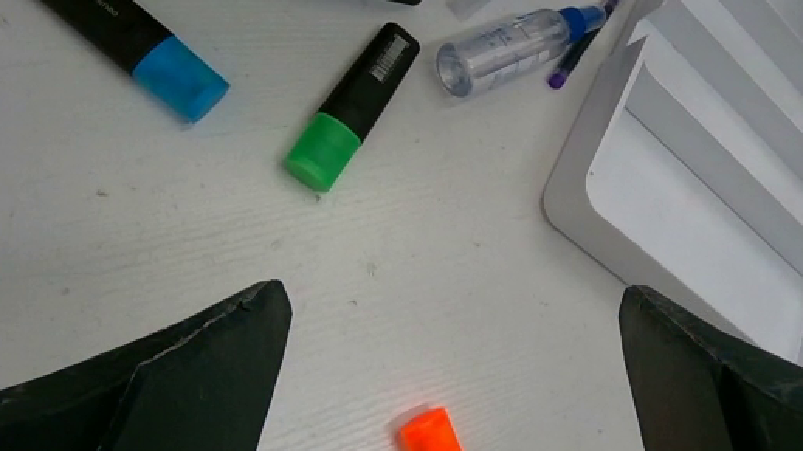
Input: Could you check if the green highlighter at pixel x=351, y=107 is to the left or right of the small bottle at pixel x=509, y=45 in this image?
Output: Left
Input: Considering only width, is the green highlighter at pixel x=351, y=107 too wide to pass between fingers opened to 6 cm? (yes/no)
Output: No
